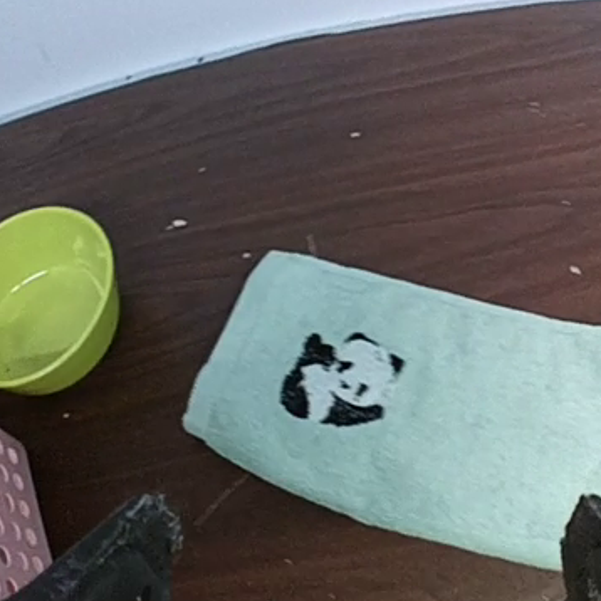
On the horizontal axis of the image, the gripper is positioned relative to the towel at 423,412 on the left.
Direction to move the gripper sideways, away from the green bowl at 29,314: right.
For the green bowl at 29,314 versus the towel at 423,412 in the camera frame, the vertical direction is up.
